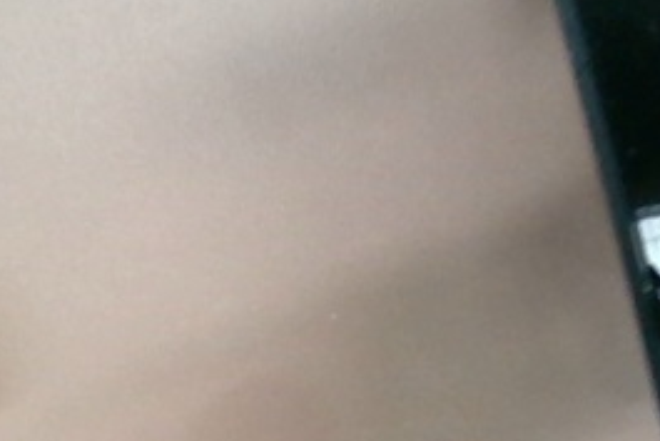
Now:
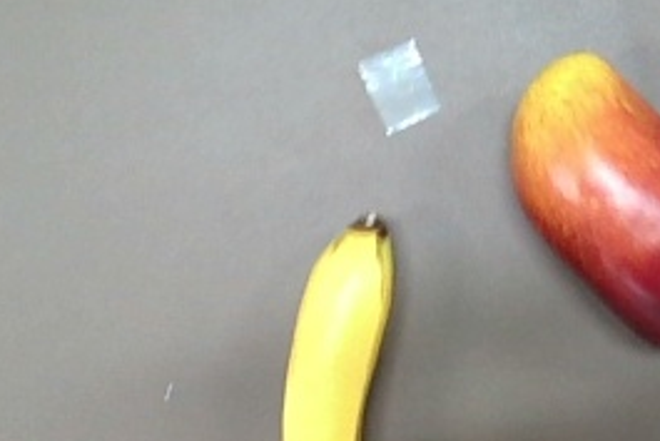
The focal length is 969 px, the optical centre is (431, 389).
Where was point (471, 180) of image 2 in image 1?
out of view
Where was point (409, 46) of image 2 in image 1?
out of view
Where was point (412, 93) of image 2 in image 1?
out of view
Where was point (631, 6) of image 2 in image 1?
out of view
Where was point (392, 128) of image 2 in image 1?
out of view
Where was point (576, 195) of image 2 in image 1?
out of view
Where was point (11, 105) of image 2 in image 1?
out of view
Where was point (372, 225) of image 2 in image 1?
out of view
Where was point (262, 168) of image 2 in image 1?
out of view
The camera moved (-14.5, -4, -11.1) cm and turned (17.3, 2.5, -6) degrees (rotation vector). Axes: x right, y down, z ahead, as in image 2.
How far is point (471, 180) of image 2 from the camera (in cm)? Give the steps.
In image 1: out of view, so can't triangulate
Depth by eye ≈ 39.7 cm
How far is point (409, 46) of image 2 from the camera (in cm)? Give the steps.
In image 1: out of view, so can't triangulate
Depth by eye ≈ 38.5 cm
